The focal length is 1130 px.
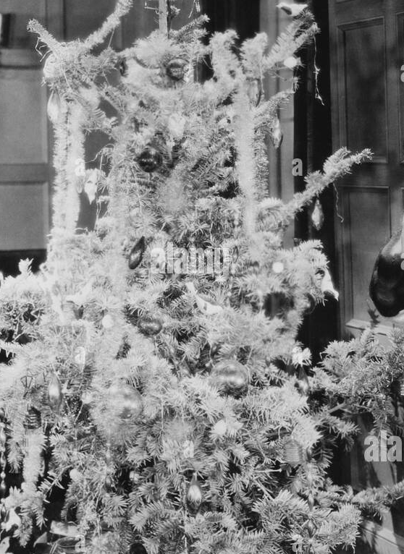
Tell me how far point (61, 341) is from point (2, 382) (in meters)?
0.22

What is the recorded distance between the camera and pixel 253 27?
488 cm

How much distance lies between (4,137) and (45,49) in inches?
20.7

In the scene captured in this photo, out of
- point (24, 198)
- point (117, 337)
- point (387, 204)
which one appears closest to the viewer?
point (117, 337)

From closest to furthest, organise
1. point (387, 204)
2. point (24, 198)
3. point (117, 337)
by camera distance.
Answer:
point (117, 337) → point (387, 204) → point (24, 198)

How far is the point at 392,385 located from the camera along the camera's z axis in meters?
3.65

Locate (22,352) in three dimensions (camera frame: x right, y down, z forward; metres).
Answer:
(-0.55, 0.23, 3.46)

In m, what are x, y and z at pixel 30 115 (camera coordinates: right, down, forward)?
(-0.94, -0.89, 6.19)

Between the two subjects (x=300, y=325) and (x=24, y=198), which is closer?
(x=300, y=325)

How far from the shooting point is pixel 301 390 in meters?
3.72

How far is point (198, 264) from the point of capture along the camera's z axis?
11.7 feet

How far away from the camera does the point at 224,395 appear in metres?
3.48

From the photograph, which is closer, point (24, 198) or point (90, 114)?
point (90, 114)

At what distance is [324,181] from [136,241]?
62 centimetres

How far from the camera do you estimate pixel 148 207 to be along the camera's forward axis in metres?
3.53

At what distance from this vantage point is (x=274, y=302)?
16.2 feet

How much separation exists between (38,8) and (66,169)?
9.11 feet

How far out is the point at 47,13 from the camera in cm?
616

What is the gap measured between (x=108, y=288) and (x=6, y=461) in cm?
72

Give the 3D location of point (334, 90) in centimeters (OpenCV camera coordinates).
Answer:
(50, -70, 426)

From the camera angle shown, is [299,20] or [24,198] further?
[24,198]

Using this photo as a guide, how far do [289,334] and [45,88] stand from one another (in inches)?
122

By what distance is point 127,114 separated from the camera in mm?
3503
